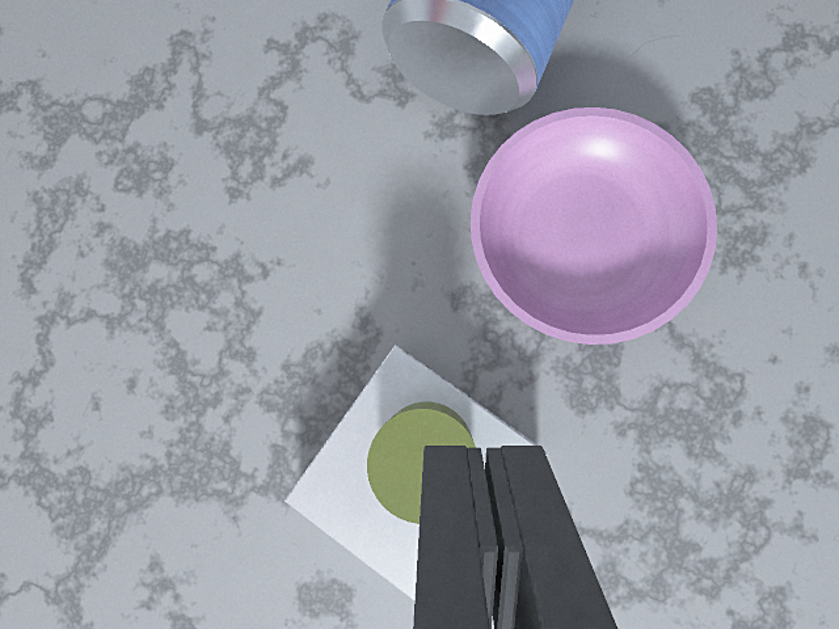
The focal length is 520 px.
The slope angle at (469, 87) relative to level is 90 degrees.
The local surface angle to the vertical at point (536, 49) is 29 degrees.
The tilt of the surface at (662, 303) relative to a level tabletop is 59 degrees.
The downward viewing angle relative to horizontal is 84 degrees.
